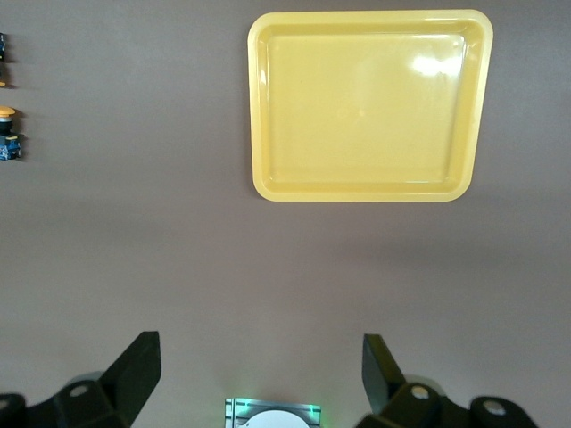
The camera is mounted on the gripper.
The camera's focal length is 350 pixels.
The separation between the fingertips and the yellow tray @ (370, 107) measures 44.2 centimeters.
